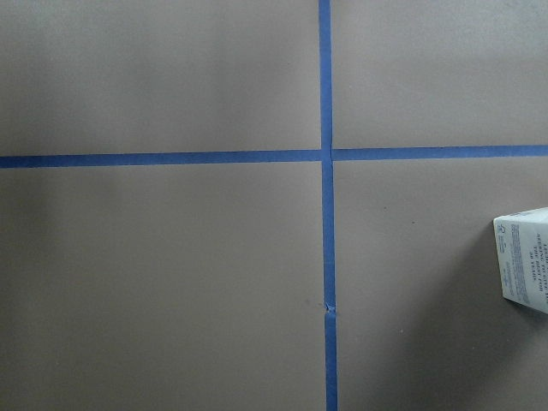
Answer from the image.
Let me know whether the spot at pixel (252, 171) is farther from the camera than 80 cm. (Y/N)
N.
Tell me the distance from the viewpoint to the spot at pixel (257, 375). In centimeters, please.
About 34.6 cm.
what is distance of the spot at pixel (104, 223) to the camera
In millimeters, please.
About 340 mm.
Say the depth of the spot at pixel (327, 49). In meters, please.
About 0.338 m.
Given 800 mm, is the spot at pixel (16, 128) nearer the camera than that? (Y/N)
Y.
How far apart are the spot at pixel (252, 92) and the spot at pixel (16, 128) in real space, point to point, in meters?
About 0.202 m.
